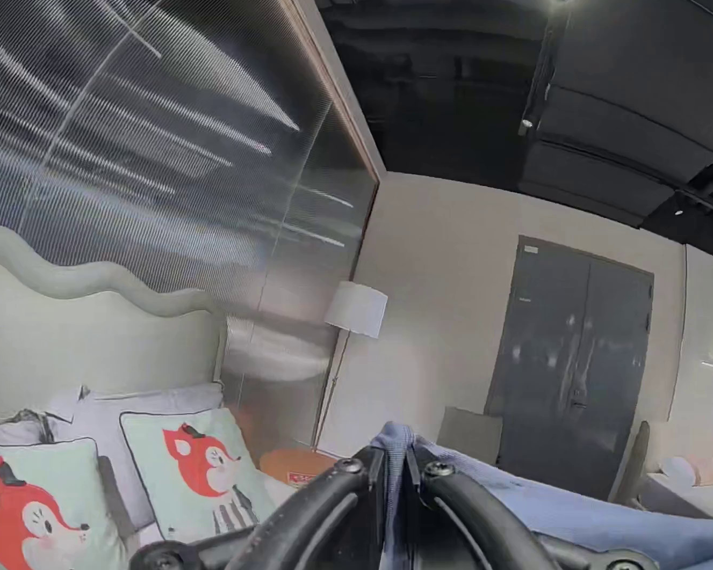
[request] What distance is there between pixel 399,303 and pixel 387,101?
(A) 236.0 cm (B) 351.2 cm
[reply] A
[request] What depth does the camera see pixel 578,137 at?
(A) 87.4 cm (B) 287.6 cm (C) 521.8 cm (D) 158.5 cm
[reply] D
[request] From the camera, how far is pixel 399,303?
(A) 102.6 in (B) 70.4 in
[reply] A
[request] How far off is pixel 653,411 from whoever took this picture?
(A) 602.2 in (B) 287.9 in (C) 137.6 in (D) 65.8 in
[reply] D
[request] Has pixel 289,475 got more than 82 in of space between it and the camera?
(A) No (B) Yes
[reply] A
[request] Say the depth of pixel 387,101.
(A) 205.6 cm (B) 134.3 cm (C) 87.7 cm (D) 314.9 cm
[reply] D
